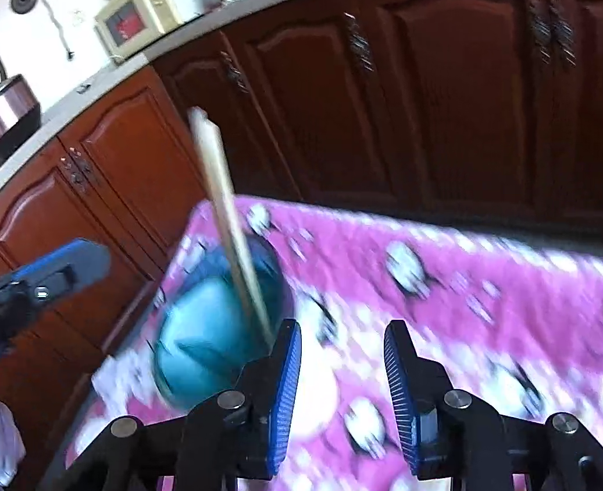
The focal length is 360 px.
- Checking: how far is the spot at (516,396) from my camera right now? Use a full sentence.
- The spot at (516,396) lies at roughly 217 mm from the camera.
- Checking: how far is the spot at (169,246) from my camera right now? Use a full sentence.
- The spot at (169,246) lies at roughly 1297 mm from the camera.
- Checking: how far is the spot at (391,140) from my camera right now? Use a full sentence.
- The spot at (391,140) lies at roughly 887 mm from the camera.
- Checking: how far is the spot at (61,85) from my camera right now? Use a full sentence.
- The spot at (61,85) lies at roughly 1231 mm from the camera.
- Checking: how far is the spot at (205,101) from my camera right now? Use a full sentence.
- The spot at (205,101) lies at roughly 1104 mm from the camera.
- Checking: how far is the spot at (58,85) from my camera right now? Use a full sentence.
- The spot at (58,85) lies at roughly 1216 mm from the camera.
